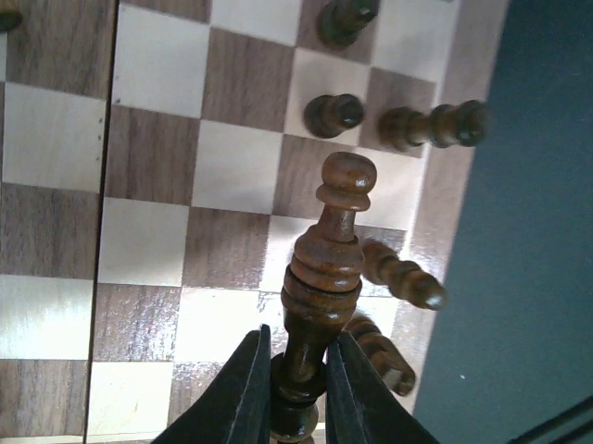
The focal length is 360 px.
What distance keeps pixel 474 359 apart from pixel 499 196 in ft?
0.317

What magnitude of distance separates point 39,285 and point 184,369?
0.196 ft

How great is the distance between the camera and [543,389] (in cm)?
23.4

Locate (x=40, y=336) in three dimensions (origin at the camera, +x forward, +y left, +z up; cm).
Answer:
(12.5, 9.0, -3.9)

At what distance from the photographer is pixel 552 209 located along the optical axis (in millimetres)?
205

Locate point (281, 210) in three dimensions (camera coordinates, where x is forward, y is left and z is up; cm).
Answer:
(13.9, 0.6, 0.5)

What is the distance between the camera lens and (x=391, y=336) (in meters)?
0.164

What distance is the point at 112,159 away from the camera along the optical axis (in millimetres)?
120

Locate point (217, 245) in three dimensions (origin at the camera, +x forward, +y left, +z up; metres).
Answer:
(0.135, 0.030, -0.008)

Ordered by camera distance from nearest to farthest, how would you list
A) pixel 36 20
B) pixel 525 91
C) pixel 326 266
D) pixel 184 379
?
1. pixel 326 266
2. pixel 36 20
3. pixel 184 379
4. pixel 525 91

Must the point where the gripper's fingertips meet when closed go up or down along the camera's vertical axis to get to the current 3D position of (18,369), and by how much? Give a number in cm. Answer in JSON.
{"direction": "down", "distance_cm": 1.8}

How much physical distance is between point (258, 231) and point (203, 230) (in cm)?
2.0

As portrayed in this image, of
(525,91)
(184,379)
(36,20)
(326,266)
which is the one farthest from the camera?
(525,91)

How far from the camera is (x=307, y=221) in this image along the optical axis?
14.3 cm

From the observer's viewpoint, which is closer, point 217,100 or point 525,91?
point 217,100

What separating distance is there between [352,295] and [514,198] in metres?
0.163

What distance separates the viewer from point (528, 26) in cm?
17.9

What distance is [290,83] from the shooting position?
0.131m

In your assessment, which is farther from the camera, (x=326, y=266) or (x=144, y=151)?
(x=144, y=151)

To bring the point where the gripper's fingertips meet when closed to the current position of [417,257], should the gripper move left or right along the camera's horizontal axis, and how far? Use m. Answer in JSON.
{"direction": "right", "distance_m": 0.052}

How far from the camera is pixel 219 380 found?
2.54 inches

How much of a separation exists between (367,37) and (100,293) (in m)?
0.135

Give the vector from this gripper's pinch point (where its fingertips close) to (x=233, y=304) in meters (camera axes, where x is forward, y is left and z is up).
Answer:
(0.046, 0.026, 0.002)

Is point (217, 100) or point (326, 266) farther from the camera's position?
point (217, 100)

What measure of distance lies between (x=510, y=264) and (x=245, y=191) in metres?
0.162

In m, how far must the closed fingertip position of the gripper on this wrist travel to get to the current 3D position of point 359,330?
0.061

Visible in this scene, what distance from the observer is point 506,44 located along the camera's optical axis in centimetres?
17.7
